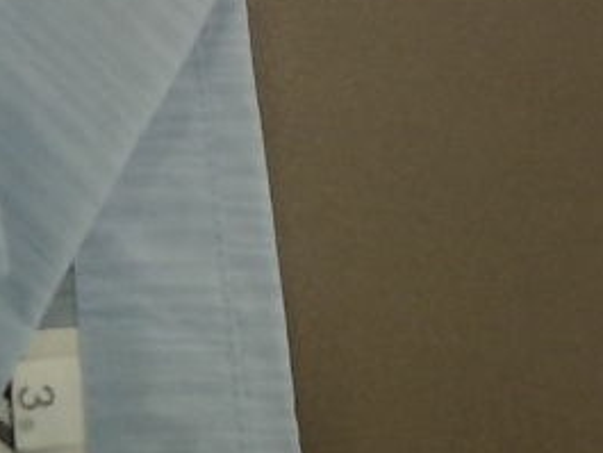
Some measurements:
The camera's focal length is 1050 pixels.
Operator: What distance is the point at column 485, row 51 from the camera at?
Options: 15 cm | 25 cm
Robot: 25 cm
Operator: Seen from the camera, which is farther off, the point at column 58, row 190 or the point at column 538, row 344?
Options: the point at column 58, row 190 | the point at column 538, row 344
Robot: the point at column 538, row 344
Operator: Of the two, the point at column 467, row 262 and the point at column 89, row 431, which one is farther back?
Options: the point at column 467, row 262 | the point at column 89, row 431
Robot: the point at column 467, row 262
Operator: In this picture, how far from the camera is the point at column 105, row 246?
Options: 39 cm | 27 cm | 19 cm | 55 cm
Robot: 19 cm
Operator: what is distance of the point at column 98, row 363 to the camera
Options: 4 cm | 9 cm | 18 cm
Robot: 18 cm
